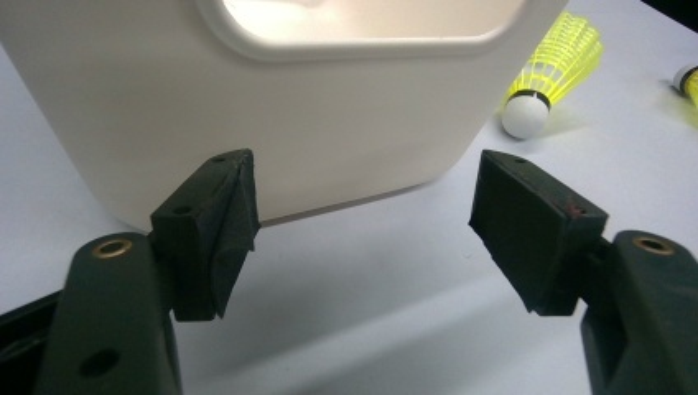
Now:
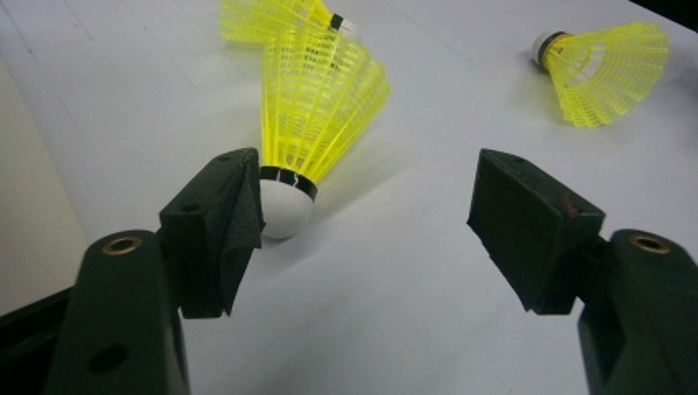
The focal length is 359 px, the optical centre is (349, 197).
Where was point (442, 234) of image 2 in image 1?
[616, 167]
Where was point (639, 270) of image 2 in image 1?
on the gripper
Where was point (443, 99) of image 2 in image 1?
[605, 96]
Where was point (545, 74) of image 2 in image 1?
[685, 97]
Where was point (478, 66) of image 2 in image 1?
[628, 82]
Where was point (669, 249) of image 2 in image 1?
on the gripper
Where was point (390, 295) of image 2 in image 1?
[588, 187]
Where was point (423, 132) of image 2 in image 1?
[594, 111]
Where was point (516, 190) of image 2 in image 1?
on the gripper
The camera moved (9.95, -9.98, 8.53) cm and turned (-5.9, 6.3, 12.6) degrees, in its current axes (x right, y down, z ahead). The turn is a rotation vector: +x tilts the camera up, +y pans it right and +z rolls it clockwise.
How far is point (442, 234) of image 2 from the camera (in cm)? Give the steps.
In image 1: (616, 167)
Lens distortion: small
Without the rotation = (616, 167) rotated by (5.9, -6.3, -12.6) degrees = (548, 82)
Parallax in y = 82 - 234 = -152 px
Pixels from centre = 82 - 197 = -115 px
Depth = (focal length · move down - pixels from centre · move ahead) / parallax = (359 · (-9.98) - (-115) · 8.53) / (-152) = (-3582.82 - (-980.95)) / (-152) = -2601.87 / (-152) = 17.1 cm
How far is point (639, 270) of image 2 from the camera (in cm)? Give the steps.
In image 1: it moves with the camera, so can't triangulate
Depth by eye ≈ 6.3 cm
